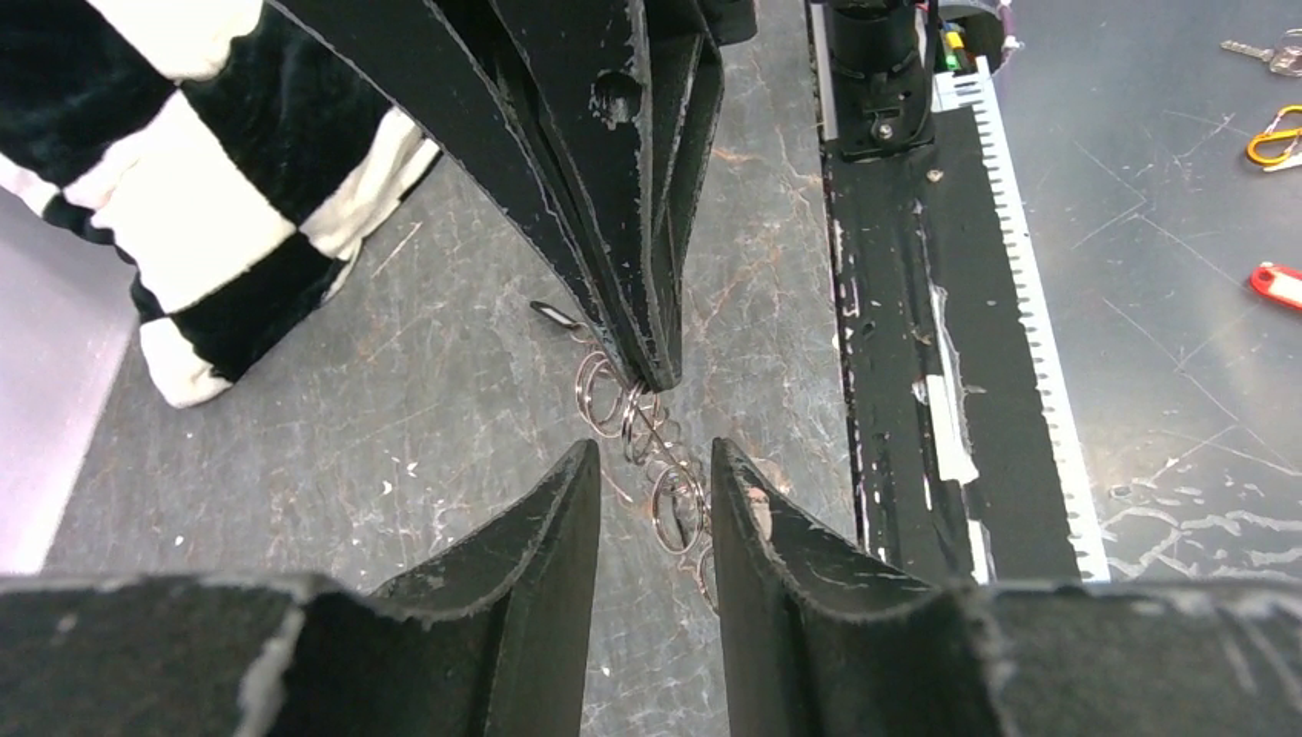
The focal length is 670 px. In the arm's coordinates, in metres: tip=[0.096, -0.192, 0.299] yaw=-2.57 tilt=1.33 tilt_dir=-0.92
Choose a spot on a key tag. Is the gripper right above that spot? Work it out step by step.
Key tag: at (1267, 272)
Where the gripper would land: (804, 591)
Error right in the image ≈ 0.291 m
Error up in the image ≈ 0.170 m
Image right, in the arm's axes = (cos(yaw), sin(yaw)) = (cos(-2.57), sin(-2.57)) = (-0.841, -0.541)
Image up, in the arm's axes = (-sin(yaw), cos(yaw)) = (0.541, -0.841)
Move = error right · image right + error up · image up = 0.291 · (-0.841, -0.541) + 0.170 · (0.541, -0.841) = (-0.153, -0.300) m
New position = tip + move = (0.096, -0.192) + (-0.153, -0.300) = (-0.057, -0.492) m
Distance to move = √((-0.153)² + (-0.300)²) = 0.337 m
Lined up (within 0.02 m)? 0.337 ≥ 0.02, so no
